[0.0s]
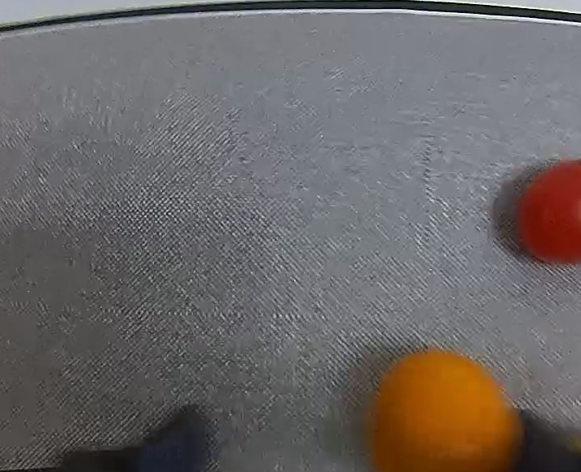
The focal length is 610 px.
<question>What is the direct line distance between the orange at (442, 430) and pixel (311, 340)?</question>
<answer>0.046 m</answer>
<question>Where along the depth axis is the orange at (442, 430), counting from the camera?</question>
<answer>0.130 m</answer>
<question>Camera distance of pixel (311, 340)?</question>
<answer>0.163 m</answer>
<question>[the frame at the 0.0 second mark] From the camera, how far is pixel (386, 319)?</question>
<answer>0.163 m</answer>
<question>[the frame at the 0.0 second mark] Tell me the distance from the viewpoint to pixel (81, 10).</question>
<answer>0.215 m</answer>
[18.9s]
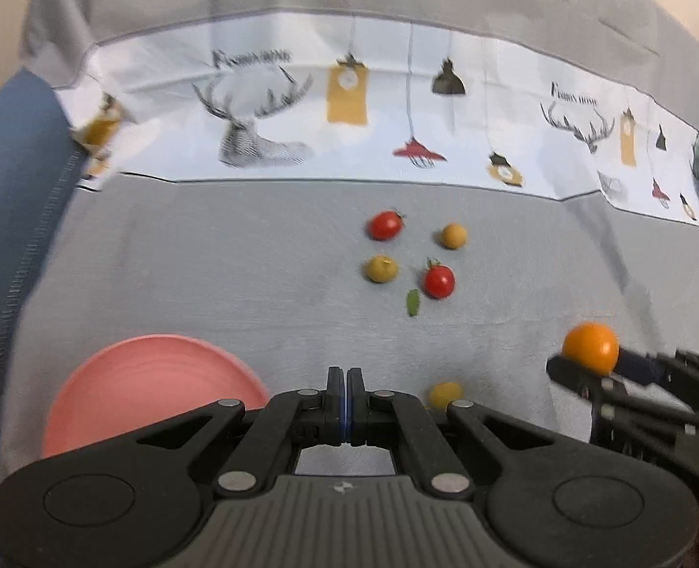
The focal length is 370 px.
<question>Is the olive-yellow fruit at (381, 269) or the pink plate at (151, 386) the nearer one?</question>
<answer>the pink plate</answer>
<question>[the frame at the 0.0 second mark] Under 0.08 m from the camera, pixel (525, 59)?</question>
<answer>no</answer>
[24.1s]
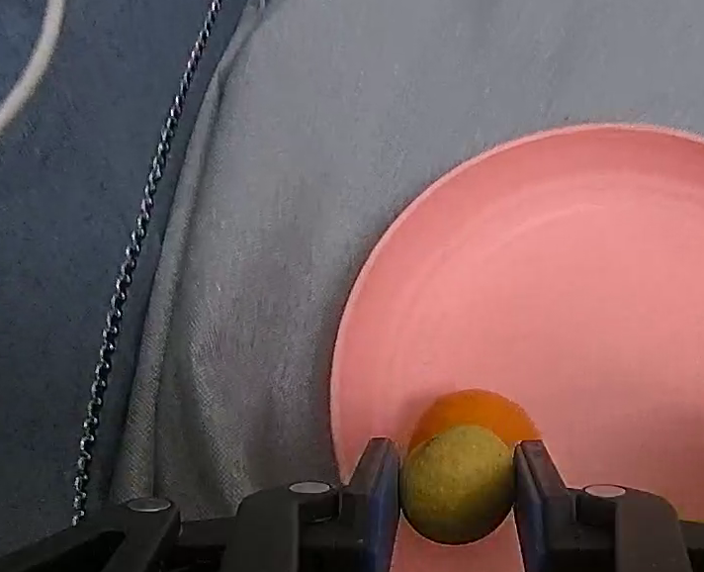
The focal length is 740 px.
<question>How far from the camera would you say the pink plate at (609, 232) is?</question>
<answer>0.251 m</answer>
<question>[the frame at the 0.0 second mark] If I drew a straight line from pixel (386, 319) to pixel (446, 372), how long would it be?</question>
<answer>0.029 m</answer>
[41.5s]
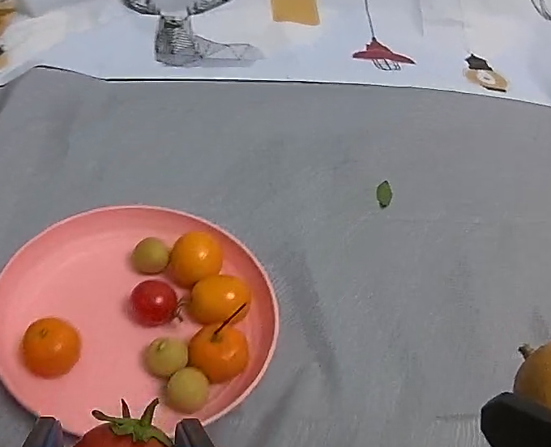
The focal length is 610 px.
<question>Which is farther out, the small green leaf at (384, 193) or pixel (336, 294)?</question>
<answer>the small green leaf at (384, 193)</answer>
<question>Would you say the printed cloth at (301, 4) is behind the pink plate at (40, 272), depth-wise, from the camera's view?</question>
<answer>yes</answer>
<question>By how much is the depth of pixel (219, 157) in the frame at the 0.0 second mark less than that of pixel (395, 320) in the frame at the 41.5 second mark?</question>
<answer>0.261 m</answer>
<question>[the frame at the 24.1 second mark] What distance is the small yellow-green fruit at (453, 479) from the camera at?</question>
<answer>0.131 m</answer>
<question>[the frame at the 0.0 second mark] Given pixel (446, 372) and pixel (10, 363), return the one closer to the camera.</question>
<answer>pixel (446, 372)</answer>
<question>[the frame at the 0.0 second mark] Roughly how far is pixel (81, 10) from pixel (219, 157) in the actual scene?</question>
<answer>0.093 m</answer>
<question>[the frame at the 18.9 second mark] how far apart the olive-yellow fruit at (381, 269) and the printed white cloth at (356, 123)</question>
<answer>0.278 m</answer>
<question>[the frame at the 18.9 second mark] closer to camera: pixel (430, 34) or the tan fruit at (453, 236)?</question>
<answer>the tan fruit at (453, 236)</answer>
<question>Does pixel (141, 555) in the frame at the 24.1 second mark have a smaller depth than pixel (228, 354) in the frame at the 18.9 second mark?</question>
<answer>yes</answer>
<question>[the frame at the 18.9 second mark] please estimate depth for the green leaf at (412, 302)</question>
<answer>0.346 m</answer>
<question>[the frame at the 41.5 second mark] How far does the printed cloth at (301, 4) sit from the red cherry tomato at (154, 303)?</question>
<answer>0.504 m</answer>
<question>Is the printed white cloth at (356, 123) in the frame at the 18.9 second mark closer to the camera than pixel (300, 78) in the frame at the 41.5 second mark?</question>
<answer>yes</answer>
